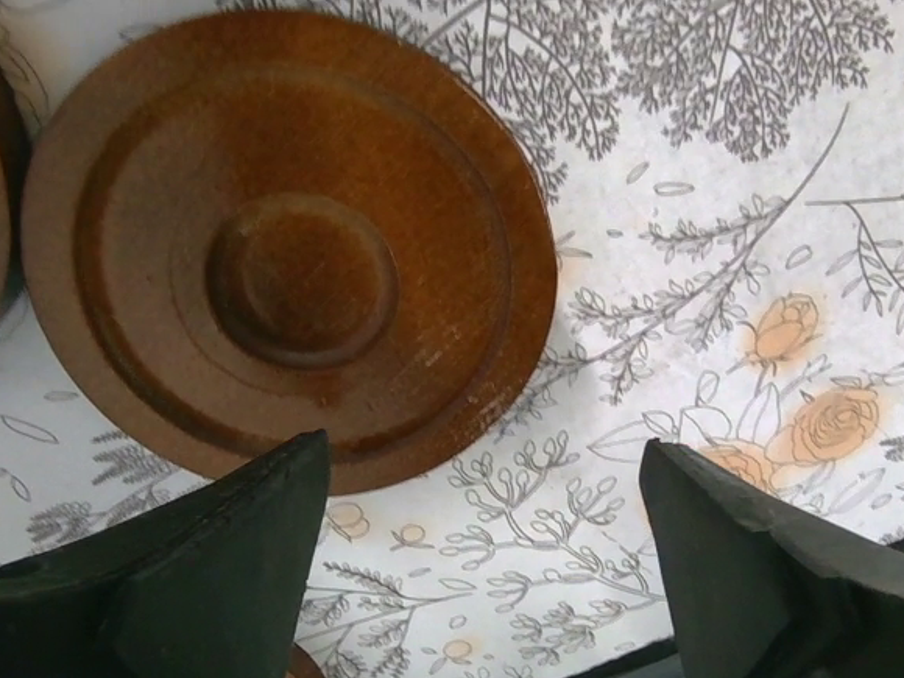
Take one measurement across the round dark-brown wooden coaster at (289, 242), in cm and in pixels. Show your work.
Real size ≈ 10.7 cm
Edges: (24, 213), (555, 285)
Apparent size = √((555 − 24)² + (285 − 213)²) = 536 px
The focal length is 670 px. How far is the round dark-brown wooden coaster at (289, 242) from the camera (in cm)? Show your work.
Distance from the camera = focal length × real size / apparent size = 670 × 10.7 / 536 = 13.4 cm
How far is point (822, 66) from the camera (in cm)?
14.2
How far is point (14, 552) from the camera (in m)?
0.181
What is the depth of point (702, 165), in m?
0.150
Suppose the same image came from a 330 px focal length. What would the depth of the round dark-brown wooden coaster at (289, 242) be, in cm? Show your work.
Distance from the camera = focal length × real size / apparent size = 330 × 10.7 / 536 = 6.6 cm
